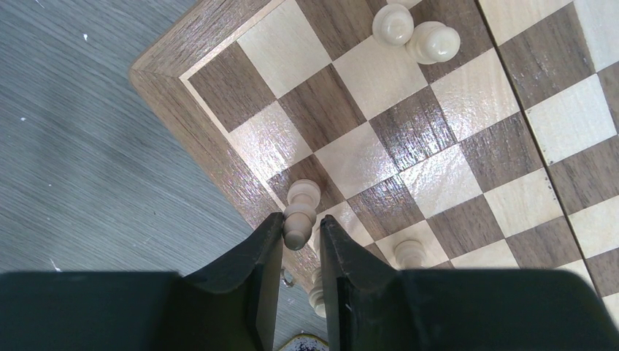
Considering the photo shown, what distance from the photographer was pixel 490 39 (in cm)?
12.5

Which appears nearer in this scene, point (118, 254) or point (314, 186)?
point (314, 186)

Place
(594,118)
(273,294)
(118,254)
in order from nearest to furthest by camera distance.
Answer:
1. (273,294)
2. (594,118)
3. (118,254)

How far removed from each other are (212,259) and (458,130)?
7.02 inches

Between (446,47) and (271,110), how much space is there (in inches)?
3.04

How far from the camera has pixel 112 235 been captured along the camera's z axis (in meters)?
0.227

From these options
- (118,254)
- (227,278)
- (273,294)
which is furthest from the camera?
(118,254)

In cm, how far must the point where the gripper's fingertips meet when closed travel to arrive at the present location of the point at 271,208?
2.8

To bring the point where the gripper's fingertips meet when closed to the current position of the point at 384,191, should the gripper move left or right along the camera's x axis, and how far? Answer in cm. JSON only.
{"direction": "right", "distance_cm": 4.3}

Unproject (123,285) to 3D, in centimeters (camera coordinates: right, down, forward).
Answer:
(-1.9, 1.1, 3.3)

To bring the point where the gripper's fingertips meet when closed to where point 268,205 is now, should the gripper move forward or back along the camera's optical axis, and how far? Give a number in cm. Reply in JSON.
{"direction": "forward", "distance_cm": 2.3}

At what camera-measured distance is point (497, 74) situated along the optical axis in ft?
0.426

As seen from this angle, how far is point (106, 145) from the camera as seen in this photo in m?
0.195

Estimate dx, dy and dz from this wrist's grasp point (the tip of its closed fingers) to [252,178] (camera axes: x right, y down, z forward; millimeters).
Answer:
(-25, -18, 16)

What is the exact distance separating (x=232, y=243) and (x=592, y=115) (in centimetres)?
20.5

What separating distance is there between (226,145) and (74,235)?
0.160 meters

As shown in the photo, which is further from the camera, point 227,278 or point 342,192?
point 342,192

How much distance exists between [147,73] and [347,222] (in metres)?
0.123

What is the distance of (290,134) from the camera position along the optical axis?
0.152 m

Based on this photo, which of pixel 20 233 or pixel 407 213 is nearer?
pixel 407 213

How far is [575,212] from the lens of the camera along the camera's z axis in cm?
15.3

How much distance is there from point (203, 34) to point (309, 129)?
0.062 meters

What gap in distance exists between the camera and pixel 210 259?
0.227m

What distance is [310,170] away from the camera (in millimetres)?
159

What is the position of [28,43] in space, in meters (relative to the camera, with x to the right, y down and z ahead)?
(-0.153, -0.075, 0.172)

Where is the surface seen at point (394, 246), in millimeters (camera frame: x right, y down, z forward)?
(49, 37, 174)

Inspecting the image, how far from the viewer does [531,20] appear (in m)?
0.120
